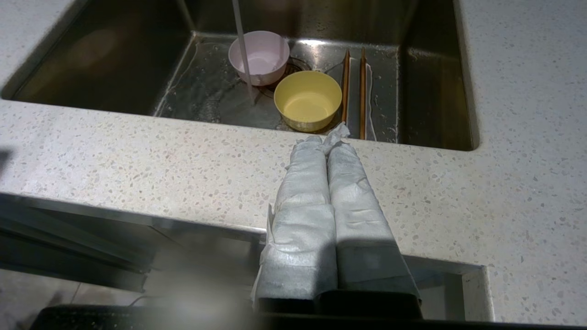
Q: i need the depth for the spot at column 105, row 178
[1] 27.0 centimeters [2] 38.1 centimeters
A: 1
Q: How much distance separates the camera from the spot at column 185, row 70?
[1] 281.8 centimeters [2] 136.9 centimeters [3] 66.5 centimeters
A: 3
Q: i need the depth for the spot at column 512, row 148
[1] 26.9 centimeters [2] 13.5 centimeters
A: 1
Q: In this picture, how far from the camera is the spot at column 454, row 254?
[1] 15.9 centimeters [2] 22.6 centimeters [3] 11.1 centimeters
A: 2
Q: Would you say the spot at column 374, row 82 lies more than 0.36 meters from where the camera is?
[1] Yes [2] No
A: 1
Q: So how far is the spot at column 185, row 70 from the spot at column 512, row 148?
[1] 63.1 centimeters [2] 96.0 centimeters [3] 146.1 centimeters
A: 1
